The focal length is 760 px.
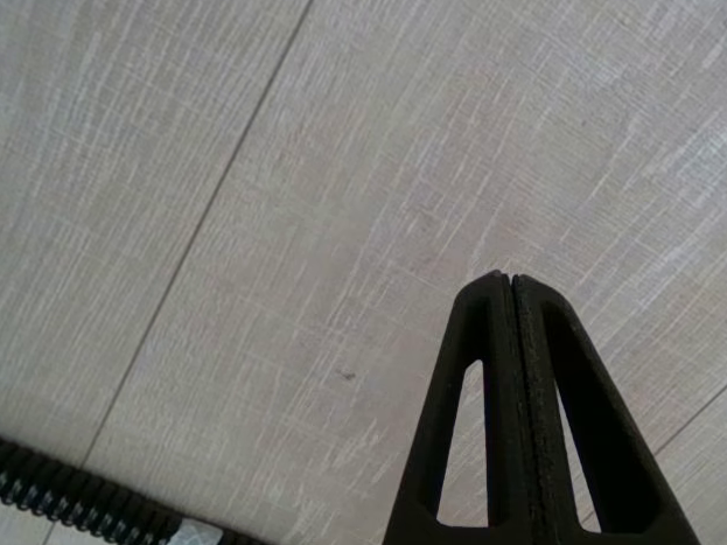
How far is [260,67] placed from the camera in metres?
0.237

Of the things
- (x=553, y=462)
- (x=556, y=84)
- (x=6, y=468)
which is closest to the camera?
(x=553, y=462)

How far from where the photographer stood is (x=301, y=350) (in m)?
0.293

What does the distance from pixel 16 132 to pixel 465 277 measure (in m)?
0.153

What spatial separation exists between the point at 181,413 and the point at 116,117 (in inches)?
4.85

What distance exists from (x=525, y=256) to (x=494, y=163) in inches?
1.44

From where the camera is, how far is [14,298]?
289 mm

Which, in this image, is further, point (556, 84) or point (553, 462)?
point (556, 84)

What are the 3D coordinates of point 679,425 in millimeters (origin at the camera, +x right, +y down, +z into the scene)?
(130, 63, 297)

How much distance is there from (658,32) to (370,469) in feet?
0.670

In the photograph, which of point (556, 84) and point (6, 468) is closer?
point (556, 84)

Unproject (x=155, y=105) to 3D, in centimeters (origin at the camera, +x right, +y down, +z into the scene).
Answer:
(-6.3, -5.1, 24.7)

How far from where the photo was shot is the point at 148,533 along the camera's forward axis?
323mm

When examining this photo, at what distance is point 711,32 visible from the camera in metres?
0.220

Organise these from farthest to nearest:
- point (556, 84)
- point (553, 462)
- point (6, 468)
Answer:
1. point (6, 468)
2. point (556, 84)
3. point (553, 462)

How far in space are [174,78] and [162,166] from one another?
3.0cm

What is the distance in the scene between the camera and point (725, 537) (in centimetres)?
32.8

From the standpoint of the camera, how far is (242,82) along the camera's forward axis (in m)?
0.240

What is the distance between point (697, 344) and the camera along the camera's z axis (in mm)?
276

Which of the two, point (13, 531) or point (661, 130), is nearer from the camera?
point (661, 130)

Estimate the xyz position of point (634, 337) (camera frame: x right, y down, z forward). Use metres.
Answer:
(0.102, 0.025, 0.277)

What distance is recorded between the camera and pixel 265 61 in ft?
0.775

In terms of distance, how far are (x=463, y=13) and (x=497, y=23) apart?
0.034 feet
